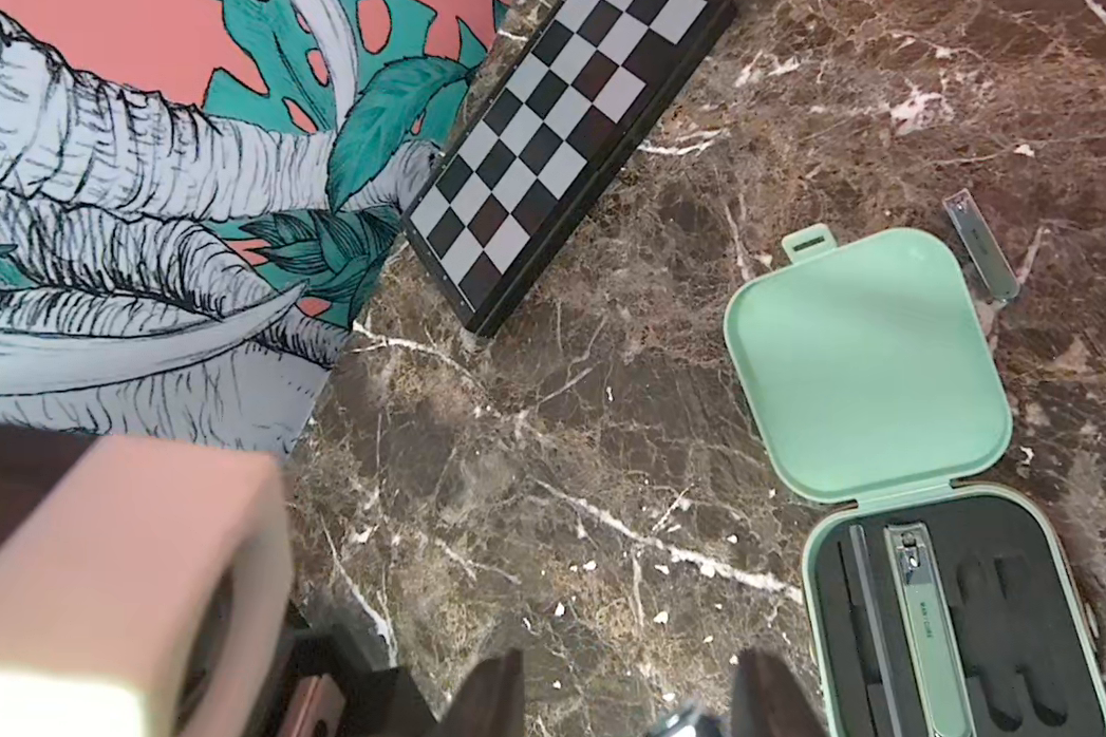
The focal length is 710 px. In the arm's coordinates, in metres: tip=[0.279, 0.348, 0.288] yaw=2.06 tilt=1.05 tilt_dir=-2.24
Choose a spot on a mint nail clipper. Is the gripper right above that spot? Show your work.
Mint nail clipper: at (934, 635)
Where the gripper would land: (992, 666)
Offset right in the image: about -0.019 m
Offset up in the image: about 0.011 m
Image right, in the arm's axes = (cos(yaw), sin(yaw)) = (cos(2.06), sin(2.06)) = (-0.470, 0.883)
Image up, in the arm's axes = (-sin(yaw), cos(yaw)) = (-0.883, -0.470)
Move = offset right * image right + offset up * image up = -0.019 * (-0.470, 0.883) + 0.011 * (-0.883, -0.470) = (-0.001, -0.022) m
Target = tip + move = (0.279, 0.348) + (-0.001, -0.022) = (0.278, 0.326) m
Length of the move = sqrt((-0.001)^2 + (-0.022)^2) = 0.022 m
Lined up (within 0.02 m)? 0.022 >= 0.02, so no
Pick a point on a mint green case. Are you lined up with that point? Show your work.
Mint green case: at (867, 360)
Where the gripper would land: (992, 666)
Offset right in the image: about -0.021 m
Offset up in the image: about 0.114 m
Image right, in the arm's axes = (cos(yaw), sin(yaw)) = (cos(2.06), sin(2.06)) = (-0.470, 0.883)
Image up, in the arm's axes = (-sin(yaw), cos(yaw)) = (-0.883, -0.470)
Move = offset right * image right + offset up * image up = -0.021 * (-0.470, 0.883) + 0.114 * (-0.883, -0.470) = (-0.091, -0.072) m
Target = tip + move = (0.279, 0.348) + (-0.091, -0.072) = (0.188, 0.276) m
Length of the move = sqrt((-0.091)^2 + (-0.072)^2) = 0.116 m
Lined up (within 0.02 m)? 0.116 >= 0.02, so no
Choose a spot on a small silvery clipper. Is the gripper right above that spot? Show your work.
Small silvery clipper: at (981, 246)
Where the gripper would land: (992, 666)
Offset right in the image: about 0.030 m
Offset up in the image: about 0.173 m
Image right, in the arm's axes = (cos(yaw), sin(yaw)) = (cos(2.06), sin(2.06)) = (-0.470, 0.883)
Image up, in the arm's axes = (-sin(yaw), cos(yaw)) = (-0.883, -0.470)
Move = offset right * image right + offset up * image up = 0.030 * (-0.470, 0.883) + 0.173 * (-0.883, -0.470) = (-0.167, -0.055) m
Target = tip + move = (0.279, 0.348) + (-0.167, -0.055) = (0.112, 0.293) m
Length of the move = sqrt((-0.167)^2 + (-0.055)^2) = 0.176 m
Lined up (within 0.02 m)? 0.176 >= 0.02, so no
